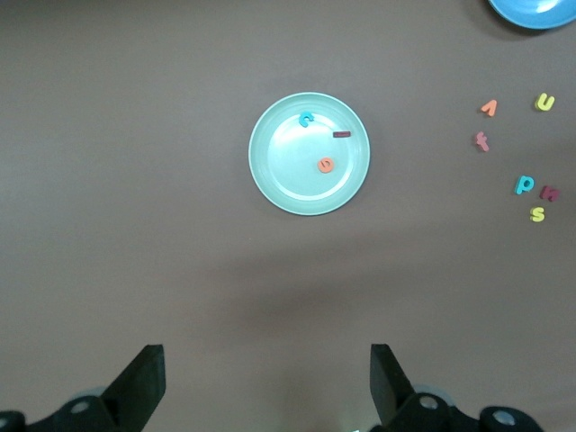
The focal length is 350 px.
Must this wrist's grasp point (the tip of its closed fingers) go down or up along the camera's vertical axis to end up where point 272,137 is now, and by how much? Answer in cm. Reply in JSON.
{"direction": "up", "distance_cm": 20.0}

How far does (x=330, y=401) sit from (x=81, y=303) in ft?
1.644

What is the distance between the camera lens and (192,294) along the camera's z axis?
633 millimetres

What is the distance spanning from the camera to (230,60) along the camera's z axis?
571 mm

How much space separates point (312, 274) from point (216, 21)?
45.3cm

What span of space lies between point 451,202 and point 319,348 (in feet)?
1.159

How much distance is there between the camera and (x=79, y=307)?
641 mm

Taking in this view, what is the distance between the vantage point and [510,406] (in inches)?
25.70

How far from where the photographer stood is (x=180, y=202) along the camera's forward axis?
608 mm

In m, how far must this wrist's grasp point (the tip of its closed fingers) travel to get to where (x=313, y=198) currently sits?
0.444

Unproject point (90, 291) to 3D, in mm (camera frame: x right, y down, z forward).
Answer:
(-368, 131, 636)

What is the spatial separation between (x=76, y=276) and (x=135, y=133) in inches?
11.20

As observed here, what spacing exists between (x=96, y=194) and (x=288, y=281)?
370 mm

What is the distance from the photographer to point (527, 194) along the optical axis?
595mm

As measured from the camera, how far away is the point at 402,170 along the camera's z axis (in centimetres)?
59.3

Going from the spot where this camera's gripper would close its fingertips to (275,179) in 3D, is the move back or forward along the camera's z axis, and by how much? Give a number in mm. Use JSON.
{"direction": "forward", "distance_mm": 427}

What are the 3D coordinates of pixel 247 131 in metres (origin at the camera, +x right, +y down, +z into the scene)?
(-0.072, -0.149, 0.588)

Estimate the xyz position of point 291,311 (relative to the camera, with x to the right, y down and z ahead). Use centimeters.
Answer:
(0.0, 16.7, 63.3)

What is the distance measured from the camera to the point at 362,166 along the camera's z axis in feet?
1.880

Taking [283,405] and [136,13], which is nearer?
[136,13]

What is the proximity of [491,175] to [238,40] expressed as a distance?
480 millimetres

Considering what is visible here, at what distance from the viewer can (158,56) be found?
57.2 cm

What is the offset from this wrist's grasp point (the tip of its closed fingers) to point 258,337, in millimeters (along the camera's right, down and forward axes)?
(-49, 155, 478)

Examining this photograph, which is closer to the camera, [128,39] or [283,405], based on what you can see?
[128,39]
